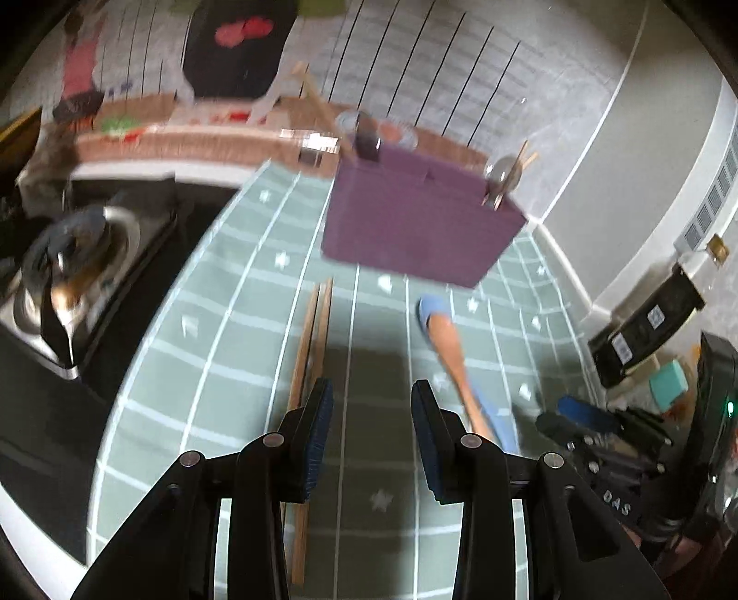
Compare the depth of the spot at column 348, row 187 and the spot at column 213, row 177; which is closer to the camera? Use a full sentence. Looking at the spot at column 348, row 187 and the spot at column 213, row 177, the camera sits closer to the spot at column 348, row 187.
What distance is the tabletop at column 240, row 323 from the camera at? I need it in meters. A rough figure will do. Use a full sentence. The tabletop at column 240, row 323 lies at roughly 0.20 meters from the camera.
How far from the camera would you say the spot at column 452, row 285 is? I need it in meters. A rough figure will do. Use a full sentence. The spot at column 452, row 285 sits 0.30 meters from the camera.
Between the spot at column 522, row 207 and the spot at column 391, row 361, what's closest to the camera? Use a full sentence. In the comparison between the spot at column 522, row 207 and the spot at column 391, row 361, the closer to the camera is the spot at column 391, row 361.
What distance separates the tabletop at column 240, row 323 from the spot at column 213, row 177? I need it in meters. A rough figure will do. Use a full sentence. Going straight from the tabletop at column 240, row 323 to the spot at column 213, row 177 covers 0.26 meters.
